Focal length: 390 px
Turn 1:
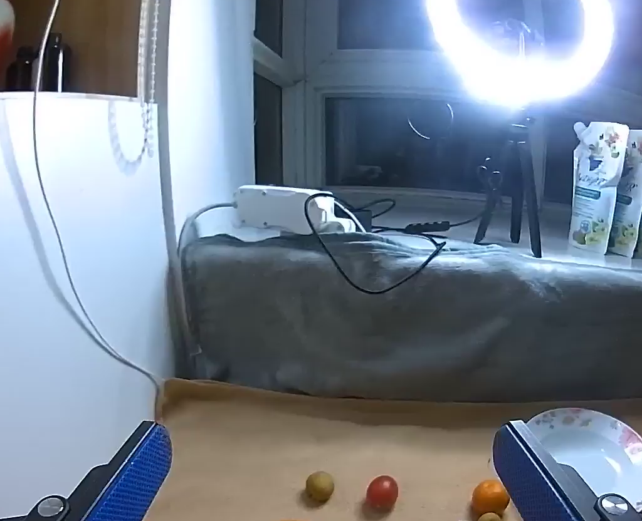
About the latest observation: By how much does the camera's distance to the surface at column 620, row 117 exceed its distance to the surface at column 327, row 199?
17.3 inches

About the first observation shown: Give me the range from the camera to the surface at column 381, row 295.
16.2 inches

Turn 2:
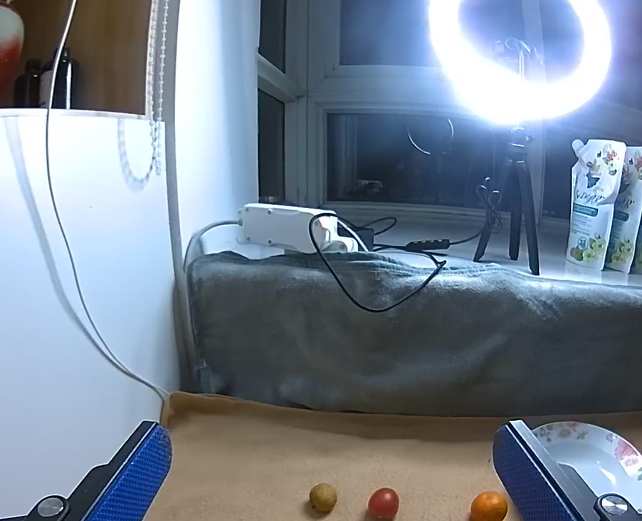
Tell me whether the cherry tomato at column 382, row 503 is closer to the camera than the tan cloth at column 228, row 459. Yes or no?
yes

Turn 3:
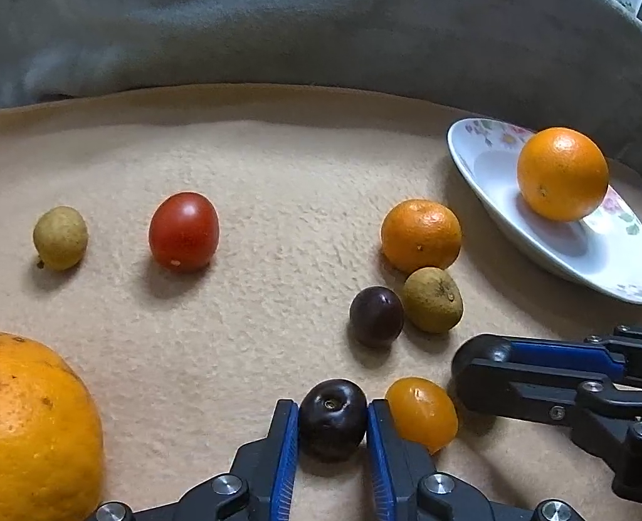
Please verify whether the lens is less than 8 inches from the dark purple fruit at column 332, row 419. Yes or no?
yes

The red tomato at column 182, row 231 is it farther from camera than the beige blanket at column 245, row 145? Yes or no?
no

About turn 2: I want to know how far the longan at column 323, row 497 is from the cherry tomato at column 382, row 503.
2.3 inches

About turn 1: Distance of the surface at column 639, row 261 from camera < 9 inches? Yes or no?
no

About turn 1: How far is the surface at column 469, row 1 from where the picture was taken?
16.8 inches

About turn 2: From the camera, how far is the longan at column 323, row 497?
12.5 inches

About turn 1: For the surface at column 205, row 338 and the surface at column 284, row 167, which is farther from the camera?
the surface at column 284, row 167

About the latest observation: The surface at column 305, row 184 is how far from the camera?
8.2 inches

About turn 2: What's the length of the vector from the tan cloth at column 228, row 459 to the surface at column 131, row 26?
21.7 inches

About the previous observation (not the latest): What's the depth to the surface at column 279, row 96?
38.8 inches

